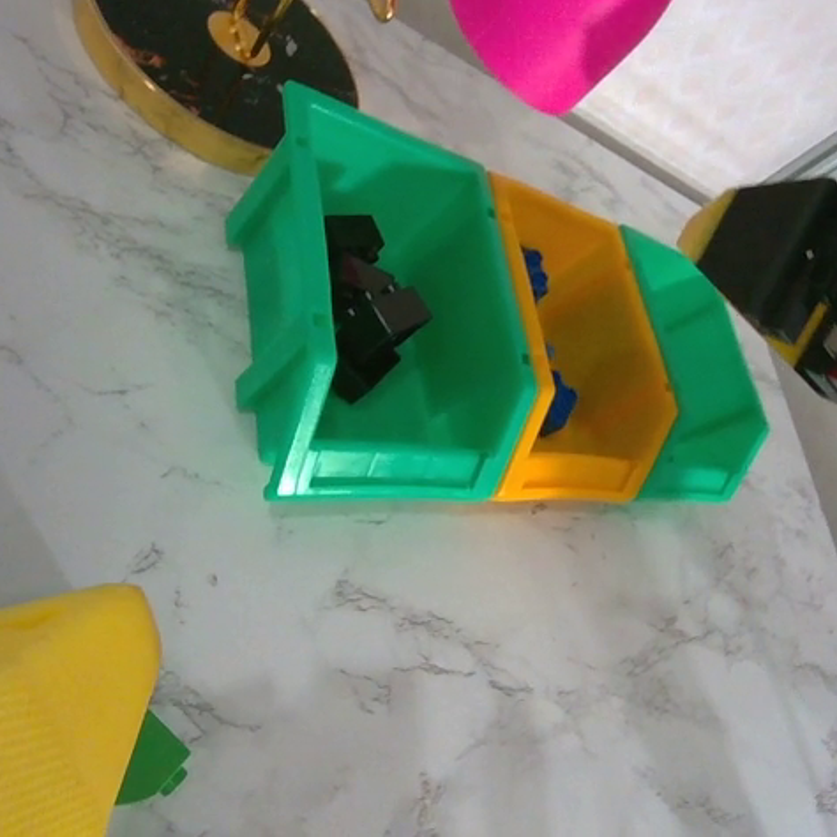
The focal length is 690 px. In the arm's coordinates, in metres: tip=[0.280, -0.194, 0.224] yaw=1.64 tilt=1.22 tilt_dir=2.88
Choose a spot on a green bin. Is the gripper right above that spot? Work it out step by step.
Green bin: pixel (362, 447)
Going straight down, the gripper lands at: (85, 750)
Gap right in the picture ≈ 0.061 m
Gap up in the picture ≈ 0.120 m
Picture right, in the arm's axes = (cos(yaw), sin(yaw)) = (cos(1.64), sin(1.64)) = (-0.069, 0.998)
Picture up, in the arm's axes = (-sin(yaw), cos(yaw)) = (-0.998, -0.069)
Move = gap right × picture right + gap up × picture up = 0.061 × (-0.069, 0.998) + 0.120 × (-0.998, -0.069) = (-0.124, 0.053) m
Target = tip + move = (0.280, -0.194) + (-0.124, 0.053) = (0.156, -0.141) m
Length of the move = √((-0.124)² + 0.053²) = 0.135 m
Lined up (within 0.02 m)? 0.135 ≥ 0.02, so no
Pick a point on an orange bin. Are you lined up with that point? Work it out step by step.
Orange bin: pixel (594, 324)
Going straight down, the gripper lands at: (85, 750)
Gap right in the picture ≈ 0.220 m
Gap up in the picture ≈ 0.275 m
Picture right, in the arm's axes = (cos(yaw), sin(yaw)) = (cos(1.64), sin(1.64)) = (-0.069, 0.998)
Picture up, in the arm's axes = (-sin(yaw), cos(yaw)) = (-0.998, -0.069)
Move = gap right × picture right + gap up × picture up = 0.220 × (-0.069, 0.998) + 0.275 × (-0.998, -0.069) = (-0.290, 0.201) m
Target = tip + move = (0.280, -0.194) + (-0.290, 0.201) = (-0.010, 0.007) m
Length of the move = √((-0.290)² + 0.201²) = 0.353 m
Lined up (within 0.02 m)? 0.353 ≥ 0.02, so no
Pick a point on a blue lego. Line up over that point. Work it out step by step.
Blue lego: pixel (539, 262)
Going straight down, the gripper lands at: (85, 750)
Gap right in the picture ≈ 0.170 m
Gap up in the picture ≈ 0.301 m
Picture right, in the arm's axes = (cos(yaw), sin(yaw)) = (cos(1.64), sin(1.64)) = (-0.069, 0.998)
Picture up, in the arm's axes = (-sin(yaw), cos(yaw)) = (-0.998, -0.069)
Move = gap right × picture right + gap up × picture up = 0.170 × (-0.069, 0.998) + 0.301 × (-0.998, -0.069) = (-0.312, 0.149) m
Target = tip + move = (0.280, -0.194) + (-0.312, 0.149) = (-0.032, -0.045) m
Length of the move = √((-0.312)² + 0.149²) = 0.346 m
Already lined up (within 0.02 m)? 0.346 ≥ 0.02, so no
